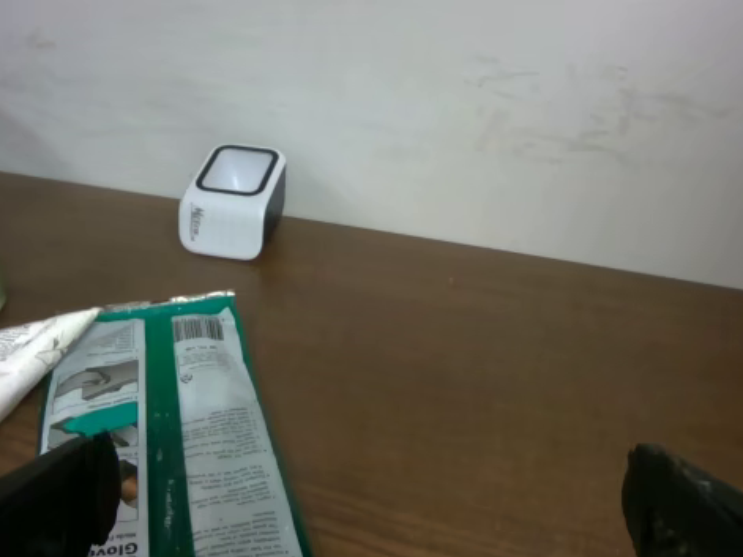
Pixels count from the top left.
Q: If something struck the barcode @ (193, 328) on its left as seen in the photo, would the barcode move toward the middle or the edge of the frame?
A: the middle
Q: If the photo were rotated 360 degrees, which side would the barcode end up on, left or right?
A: left
